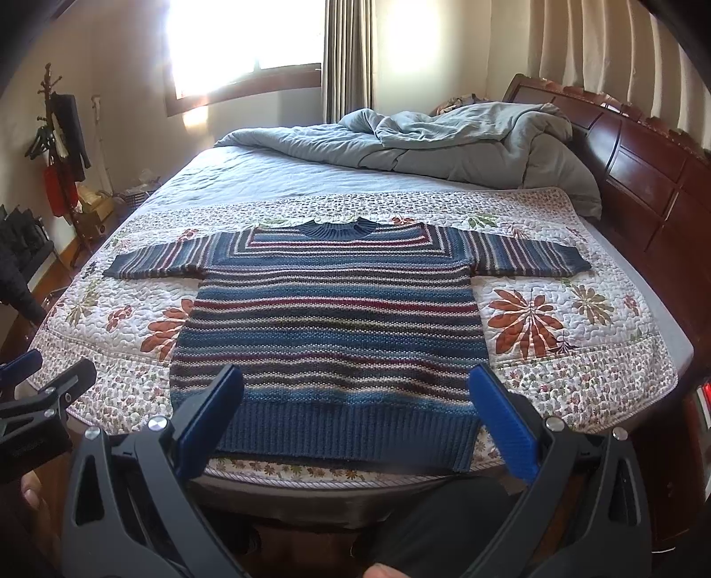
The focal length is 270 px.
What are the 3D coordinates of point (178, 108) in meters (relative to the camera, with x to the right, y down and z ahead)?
(-1.517, -1.559, 1.545)

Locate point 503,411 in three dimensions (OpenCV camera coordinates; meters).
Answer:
(0.051, 0.042, 0.079)

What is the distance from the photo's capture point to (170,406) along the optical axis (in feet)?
1.017

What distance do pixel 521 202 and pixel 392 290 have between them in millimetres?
669

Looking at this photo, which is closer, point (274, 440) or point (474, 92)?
point (274, 440)

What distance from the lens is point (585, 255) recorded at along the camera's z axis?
0.575 meters

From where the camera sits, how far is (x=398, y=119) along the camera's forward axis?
42.86 inches

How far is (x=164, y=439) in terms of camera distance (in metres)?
0.058

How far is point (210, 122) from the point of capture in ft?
5.585

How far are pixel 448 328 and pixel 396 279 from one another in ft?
0.445

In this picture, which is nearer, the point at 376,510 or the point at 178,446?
the point at 178,446

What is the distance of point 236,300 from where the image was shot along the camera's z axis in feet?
1.498

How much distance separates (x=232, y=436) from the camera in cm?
28.8

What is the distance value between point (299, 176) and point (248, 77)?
1.444m

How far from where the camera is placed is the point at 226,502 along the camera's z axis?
282mm

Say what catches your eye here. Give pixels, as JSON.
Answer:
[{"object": "dark wooden headboard", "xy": [639, 170]}]

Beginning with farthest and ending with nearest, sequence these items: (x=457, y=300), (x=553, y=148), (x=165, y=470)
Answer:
(x=553, y=148), (x=457, y=300), (x=165, y=470)

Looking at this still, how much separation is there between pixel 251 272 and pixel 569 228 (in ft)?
3.065
